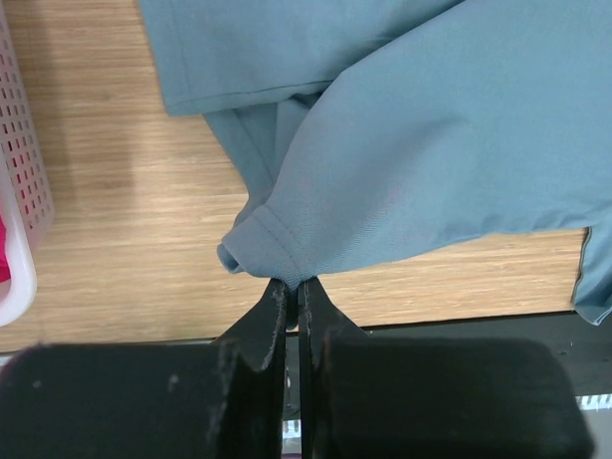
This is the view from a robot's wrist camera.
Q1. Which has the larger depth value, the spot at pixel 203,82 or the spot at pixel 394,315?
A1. The spot at pixel 394,315

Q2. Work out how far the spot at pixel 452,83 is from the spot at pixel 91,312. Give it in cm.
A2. 35.8cm

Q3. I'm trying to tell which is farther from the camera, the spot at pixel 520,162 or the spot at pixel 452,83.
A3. The spot at pixel 520,162

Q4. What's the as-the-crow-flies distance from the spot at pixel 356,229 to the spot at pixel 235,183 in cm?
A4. 15.6cm

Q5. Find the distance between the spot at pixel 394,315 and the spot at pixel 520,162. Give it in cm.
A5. 17.6cm

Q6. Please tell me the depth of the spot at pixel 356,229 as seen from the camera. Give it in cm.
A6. 20.0cm

